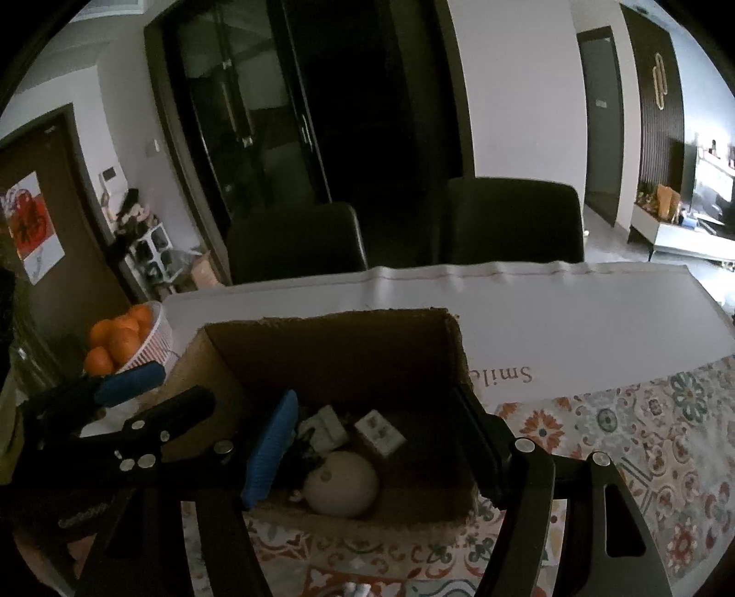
**Question:** The spot at pixel x=424, y=313 and the spot at pixel x=360, y=399: how much farther off is the second one? A rough figure will do.
**Answer:** 3 inches

**Question:** Estimate the camera's range to the bench at x=574, y=317. A rough figure will do.
**Answer:** 14 inches

**Question:** For the spot at pixel x=350, y=394 and the spot at pixel x=313, y=308, which is farther from the camera?
**Answer:** The spot at pixel x=313, y=308

**Question:** How far into the scene is the spot at pixel x=161, y=431, counting from the camera? A rough figure will do.
**Answer:** 4 inches

**Question:** Please tell me the depth of the spot at pixel x=434, y=171 as seen from the camera. A rough figure will do.
**Answer:** 50 inches

